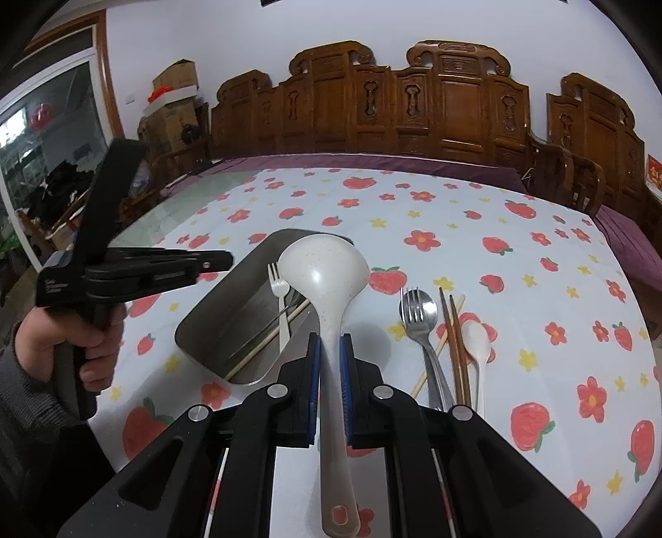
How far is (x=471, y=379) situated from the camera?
20.0 cm

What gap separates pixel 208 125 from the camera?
164.8 centimetres

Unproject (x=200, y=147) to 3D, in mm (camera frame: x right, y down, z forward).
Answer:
(-1011, -1035, 1616)

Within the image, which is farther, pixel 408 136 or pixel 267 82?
pixel 267 82

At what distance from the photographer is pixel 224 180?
804 millimetres

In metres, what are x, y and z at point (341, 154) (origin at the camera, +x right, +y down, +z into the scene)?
(0.060, -0.650, 1.213)

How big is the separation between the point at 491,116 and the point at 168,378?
1.412 metres

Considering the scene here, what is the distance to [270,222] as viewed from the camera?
48.2 cm

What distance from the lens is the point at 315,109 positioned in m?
1.229

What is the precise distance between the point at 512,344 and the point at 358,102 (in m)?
1.341

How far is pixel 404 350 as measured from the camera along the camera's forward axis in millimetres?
239

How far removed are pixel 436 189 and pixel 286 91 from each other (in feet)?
4.268

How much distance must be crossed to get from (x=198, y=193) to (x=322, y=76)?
1007 millimetres

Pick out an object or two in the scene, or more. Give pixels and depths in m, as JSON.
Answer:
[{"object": "white fork", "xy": [278, 290], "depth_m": 0.312}, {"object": "metal tray", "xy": [215, 306], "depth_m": 0.268}, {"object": "white ladle", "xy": [325, 273], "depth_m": 0.141}, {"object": "white spoon", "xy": [476, 344], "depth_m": 0.211}]

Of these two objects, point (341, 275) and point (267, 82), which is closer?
point (341, 275)

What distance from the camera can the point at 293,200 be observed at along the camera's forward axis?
54.8 centimetres

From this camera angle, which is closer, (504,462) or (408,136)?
(504,462)

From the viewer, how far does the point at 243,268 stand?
0.300 m
